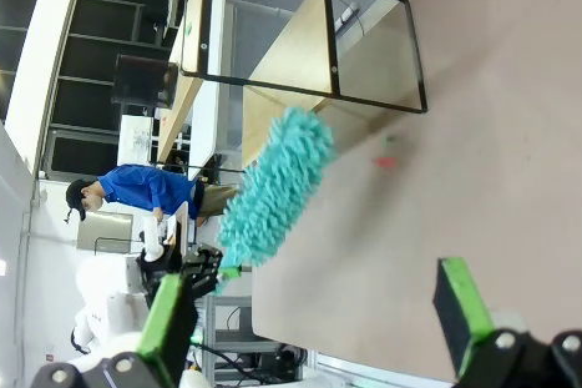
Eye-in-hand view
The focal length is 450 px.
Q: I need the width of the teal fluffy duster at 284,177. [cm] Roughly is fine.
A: 9 cm
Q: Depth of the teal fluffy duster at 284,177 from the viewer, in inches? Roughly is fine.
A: 23 in
